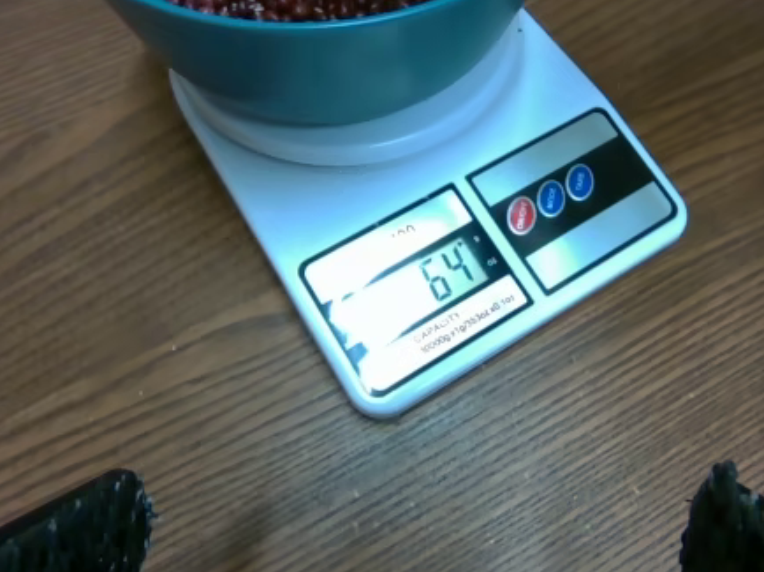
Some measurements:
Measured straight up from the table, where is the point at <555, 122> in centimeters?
About 2.2 centimetres.

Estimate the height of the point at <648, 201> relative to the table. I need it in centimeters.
About 1.7 centimetres.

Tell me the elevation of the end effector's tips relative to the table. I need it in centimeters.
About 10.7 centimetres.

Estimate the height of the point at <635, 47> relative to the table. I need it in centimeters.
About 0.0 centimetres.

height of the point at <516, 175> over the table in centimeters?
About 2.1 centimetres.

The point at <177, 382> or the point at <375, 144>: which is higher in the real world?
The point at <375, 144>.

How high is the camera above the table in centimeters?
About 20.8 centimetres.

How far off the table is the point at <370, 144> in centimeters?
About 3.5 centimetres.

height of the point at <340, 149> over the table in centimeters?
About 3.5 centimetres.

